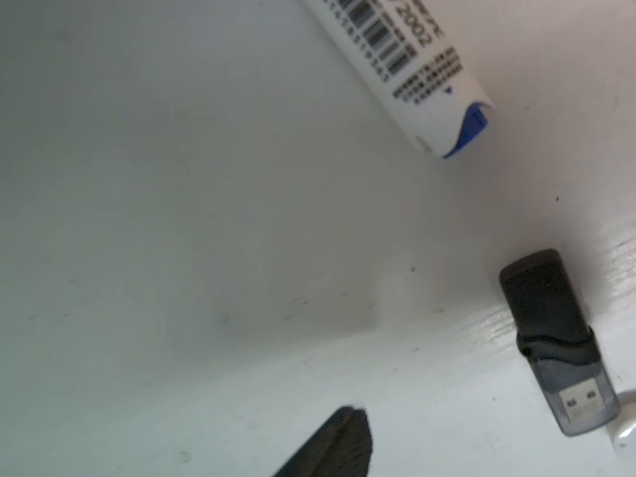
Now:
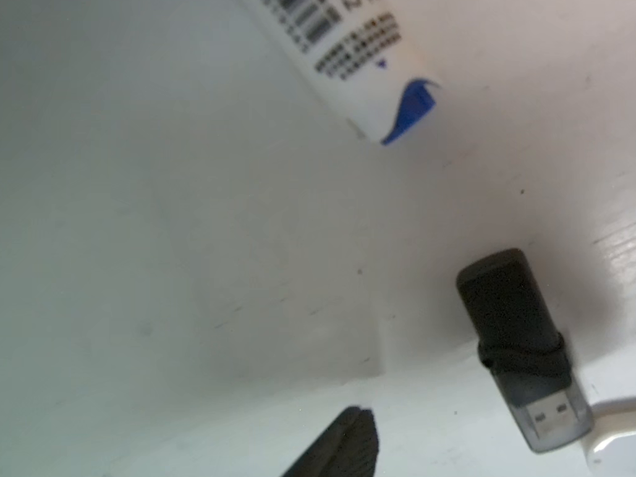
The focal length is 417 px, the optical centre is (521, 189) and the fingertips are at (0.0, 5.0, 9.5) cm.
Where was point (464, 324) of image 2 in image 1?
[504, 316]
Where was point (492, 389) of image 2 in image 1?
[529, 376]
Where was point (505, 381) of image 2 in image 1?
[541, 369]
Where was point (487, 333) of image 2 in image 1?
[526, 325]
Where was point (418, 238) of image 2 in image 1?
[466, 240]
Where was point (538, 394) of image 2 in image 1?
[569, 381]
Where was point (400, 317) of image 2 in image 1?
[448, 311]
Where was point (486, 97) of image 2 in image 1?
[528, 116]
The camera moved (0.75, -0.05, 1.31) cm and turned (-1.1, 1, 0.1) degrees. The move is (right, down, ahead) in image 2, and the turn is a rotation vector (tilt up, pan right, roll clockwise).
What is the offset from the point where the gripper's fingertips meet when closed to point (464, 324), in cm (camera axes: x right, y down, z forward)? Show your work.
In image 1: (504, 316)
Lens distortion: small
With the camera's turn undone = (504, 316) rotated by (1.1, -1, -0.1) degrees = (497, 307)
Disparity in x = 497 - 464 = 33 px
Pixels from centre = 497 - 521 = -24 px
Depth = (focal length * move right - pixels from centre * move ahead) / disparity = (417 * 0.75 - (-24) * 1.31) / 33 = (312.75 - (-31.44)) / 33 = 344.19 / 33 = 10.4 cm
Right of the camera: about -1.4 cm
Down from the camera: about 3.1 cm
Offset = (right, down, depth) - fingertips = (-1.4, 3.1, 10.4) - (0.0, 5.0, 9.5) = (-1.4, -1.9, 0.9) cm
Between the fingers? no
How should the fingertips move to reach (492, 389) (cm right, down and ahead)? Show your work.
In image 1: (529, 376)
Lens distortion: small
With the camera's turn undone = (529, 376) rotated by (1.1, -1, -0.1) degrees = (522, 366)
Disparity in x = 522 - 492 = 30 px
Pixels from centre = 522 - 521 = 1 px
Depth = (focal length * move right - pixels from centre * move ahead) / disparity = (417 * 0.75 - 1 * 1.31) / 30 = (312.75 - 1.31) / 30 = 311.44 / 30 = 10.4 cm
Right of the camera: about -0.7 cm
Down from the camera: about 4.7 cm
Offset = (right, down, depth) - fingertips = (-0.7, 4.7, 10.4) - (0.0, 5.0, 9.5) = (-0.7, -0.3, 0.9) cm
Between the fingers? maybe
